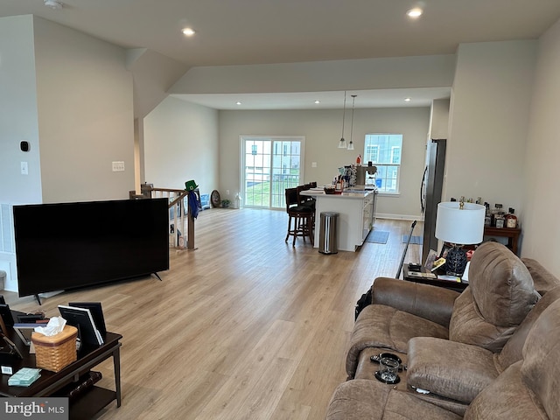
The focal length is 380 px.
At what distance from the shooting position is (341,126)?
9.59 meters

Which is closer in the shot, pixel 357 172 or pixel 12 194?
pixel 12 194

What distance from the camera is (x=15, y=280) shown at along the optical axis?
410 centimetres

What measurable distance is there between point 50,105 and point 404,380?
414cm

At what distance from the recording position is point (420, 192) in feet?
29.8

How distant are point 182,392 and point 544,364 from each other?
2012 millimetres

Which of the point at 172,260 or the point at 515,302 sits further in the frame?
the point at 172,260

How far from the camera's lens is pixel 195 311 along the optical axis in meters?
3.64

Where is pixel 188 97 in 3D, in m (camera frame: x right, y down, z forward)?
(-1.95, -2.40, 8.02)

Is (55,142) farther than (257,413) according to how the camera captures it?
Yes

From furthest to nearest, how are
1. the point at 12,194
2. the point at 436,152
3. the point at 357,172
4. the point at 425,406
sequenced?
the point at 357,172 > the point at 436,152 > the point at 12,194 > the point at 425,406

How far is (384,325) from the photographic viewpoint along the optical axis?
2.29 m

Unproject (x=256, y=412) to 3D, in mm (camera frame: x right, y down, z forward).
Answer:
(-138, 1204, 2236)

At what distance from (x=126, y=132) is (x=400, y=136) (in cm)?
656

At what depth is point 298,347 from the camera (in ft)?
9.88

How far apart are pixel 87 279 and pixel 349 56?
4227mm

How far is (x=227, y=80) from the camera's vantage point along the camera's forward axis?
5859 mm

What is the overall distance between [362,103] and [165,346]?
23.4ft

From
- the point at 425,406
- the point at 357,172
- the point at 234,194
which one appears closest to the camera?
the point at 425,406

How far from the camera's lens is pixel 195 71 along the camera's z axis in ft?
19.7

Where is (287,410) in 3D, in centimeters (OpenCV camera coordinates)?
(4, 120, 225)

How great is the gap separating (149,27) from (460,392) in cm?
423

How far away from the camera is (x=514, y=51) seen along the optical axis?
4.18 metres
